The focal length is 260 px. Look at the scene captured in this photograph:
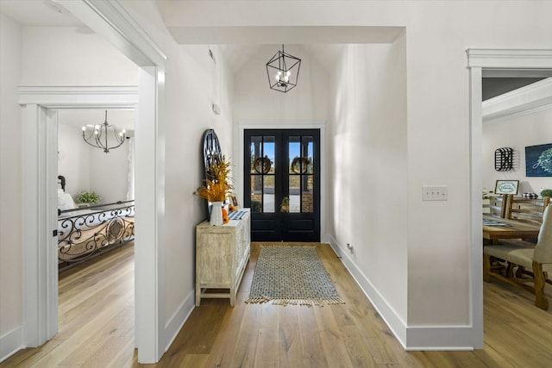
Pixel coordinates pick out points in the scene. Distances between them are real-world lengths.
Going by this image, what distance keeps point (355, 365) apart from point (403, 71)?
7.12 ft

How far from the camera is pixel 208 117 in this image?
10.7ft

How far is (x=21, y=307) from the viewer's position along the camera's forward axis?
1.94 m

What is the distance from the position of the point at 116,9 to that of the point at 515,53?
2.67 m

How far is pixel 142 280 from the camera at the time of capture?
180 centimetres

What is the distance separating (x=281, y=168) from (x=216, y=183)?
2.49 m

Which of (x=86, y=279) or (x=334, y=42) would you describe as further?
(x=86, y=279)

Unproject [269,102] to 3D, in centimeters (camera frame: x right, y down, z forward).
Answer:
(-13, -162, 512)

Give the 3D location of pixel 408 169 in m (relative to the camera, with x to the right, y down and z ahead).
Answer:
(1.00, -0.11, 1.94)

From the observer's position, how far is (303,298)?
2.73 m

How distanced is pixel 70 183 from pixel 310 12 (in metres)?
7.14

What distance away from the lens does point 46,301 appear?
2.02 meters

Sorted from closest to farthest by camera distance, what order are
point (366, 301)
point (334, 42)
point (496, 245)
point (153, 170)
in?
point (153, 170) → point (334, 42) → point (366, 301) → point (496, 245)

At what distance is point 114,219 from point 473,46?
208 inches

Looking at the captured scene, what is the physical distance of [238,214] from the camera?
349 centimetres

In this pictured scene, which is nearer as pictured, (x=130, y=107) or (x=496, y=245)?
(x=130, y=107)

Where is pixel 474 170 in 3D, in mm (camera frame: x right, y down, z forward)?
(1480, -103, 1908)

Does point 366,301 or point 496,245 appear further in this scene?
point 496,245

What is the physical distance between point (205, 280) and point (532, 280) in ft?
12.2

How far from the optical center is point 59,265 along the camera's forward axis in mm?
3619

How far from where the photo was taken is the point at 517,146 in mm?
5297

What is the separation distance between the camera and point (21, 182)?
1.94 metres

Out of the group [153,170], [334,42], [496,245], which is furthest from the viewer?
[496,245]
